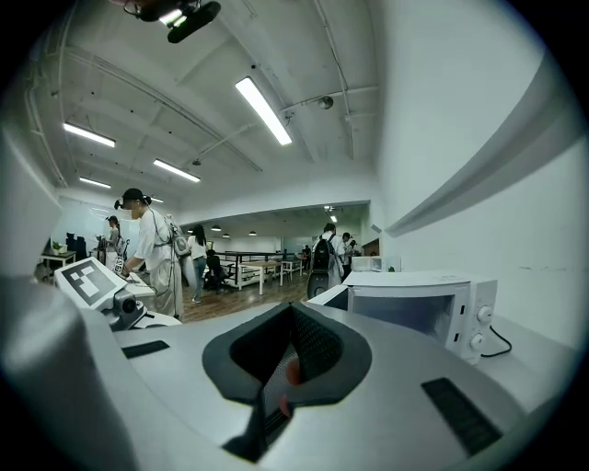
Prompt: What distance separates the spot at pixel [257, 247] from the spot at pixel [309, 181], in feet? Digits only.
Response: 10.8

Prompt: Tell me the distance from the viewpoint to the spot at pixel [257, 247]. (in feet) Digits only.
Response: 17.1

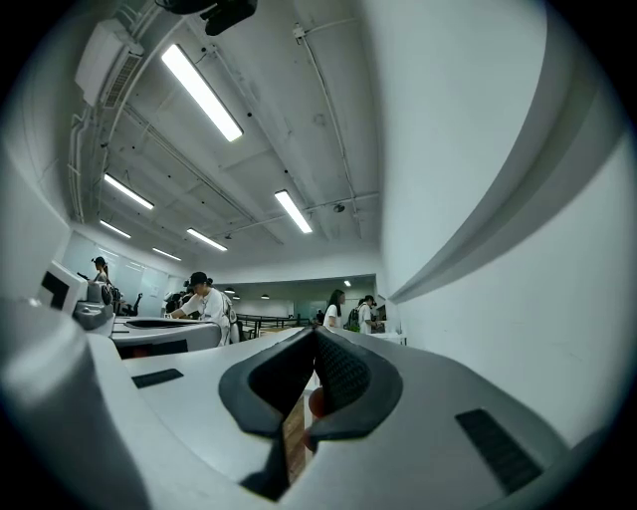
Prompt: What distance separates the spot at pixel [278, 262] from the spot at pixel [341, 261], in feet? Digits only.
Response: 6.3

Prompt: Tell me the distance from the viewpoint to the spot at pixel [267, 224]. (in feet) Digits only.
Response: 12.2

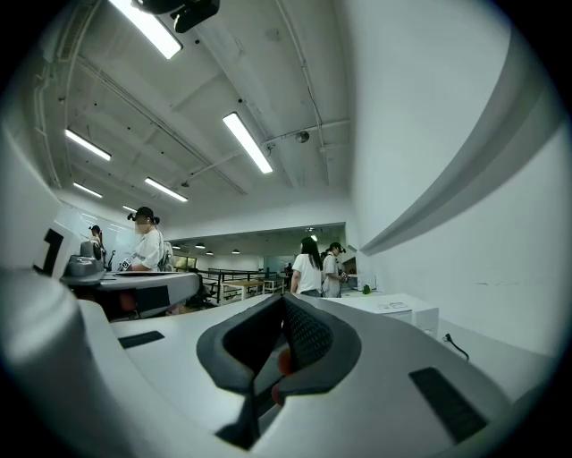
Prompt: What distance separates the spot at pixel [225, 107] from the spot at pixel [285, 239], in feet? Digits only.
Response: 13.6

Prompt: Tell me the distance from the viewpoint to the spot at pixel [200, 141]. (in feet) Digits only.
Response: 7.1

